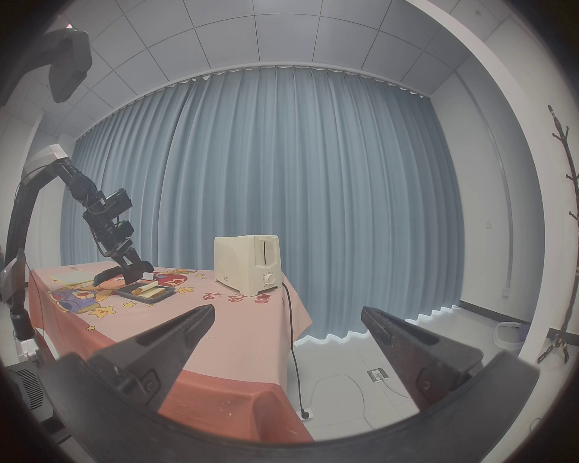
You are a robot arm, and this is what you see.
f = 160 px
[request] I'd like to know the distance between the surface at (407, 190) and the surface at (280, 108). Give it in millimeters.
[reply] Approximately 1440 millimeters.
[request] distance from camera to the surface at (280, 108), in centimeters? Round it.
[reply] Its depth is about 126 centimeters.
